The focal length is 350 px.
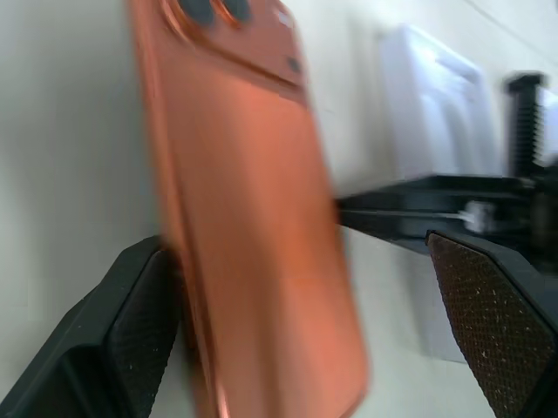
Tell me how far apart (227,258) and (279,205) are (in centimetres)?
3.0

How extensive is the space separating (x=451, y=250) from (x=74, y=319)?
0.085 meters

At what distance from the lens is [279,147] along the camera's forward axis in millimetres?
117

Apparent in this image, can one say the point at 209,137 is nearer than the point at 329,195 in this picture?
Yes

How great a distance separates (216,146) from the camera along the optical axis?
93 millimetres

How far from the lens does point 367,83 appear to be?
19.7cm

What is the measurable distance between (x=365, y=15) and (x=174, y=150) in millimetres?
183

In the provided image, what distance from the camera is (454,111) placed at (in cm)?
25.2

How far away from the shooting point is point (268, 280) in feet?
0.323

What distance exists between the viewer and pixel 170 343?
8.3cm

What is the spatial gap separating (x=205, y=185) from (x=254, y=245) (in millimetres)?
22

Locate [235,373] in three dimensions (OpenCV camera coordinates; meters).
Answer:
(-0.010, 0.039, 0.083)

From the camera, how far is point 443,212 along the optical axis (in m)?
0.127

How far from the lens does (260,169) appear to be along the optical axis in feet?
0.351

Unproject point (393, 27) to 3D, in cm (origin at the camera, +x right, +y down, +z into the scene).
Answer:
(7.6, -12.1, 22.5)

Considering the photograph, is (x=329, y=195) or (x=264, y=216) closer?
(x=264, y=216)

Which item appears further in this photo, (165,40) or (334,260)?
(334,260)

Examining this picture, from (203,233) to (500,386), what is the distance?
70 mm

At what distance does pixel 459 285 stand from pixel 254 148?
0.223 ft

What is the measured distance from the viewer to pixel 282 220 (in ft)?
0.362

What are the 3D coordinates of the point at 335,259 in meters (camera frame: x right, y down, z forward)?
(0.021, 0.019, 0.131)
